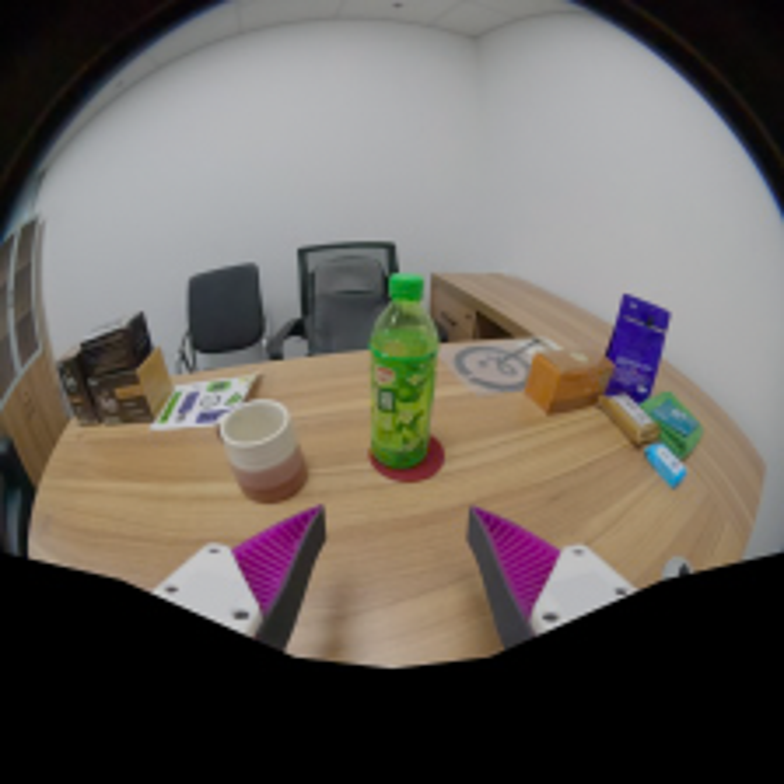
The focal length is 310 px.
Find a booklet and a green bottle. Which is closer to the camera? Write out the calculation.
Booklet: at (201, 404), depth ≈ 43.0 cm
Green bottle: at (404, 341), depth ≈ 25.8 cm
Compare the depths: 25.8 < 43.0
Closer to the camera: green bottle
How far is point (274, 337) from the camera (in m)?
0.969
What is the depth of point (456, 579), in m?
0.221
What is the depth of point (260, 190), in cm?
119.6
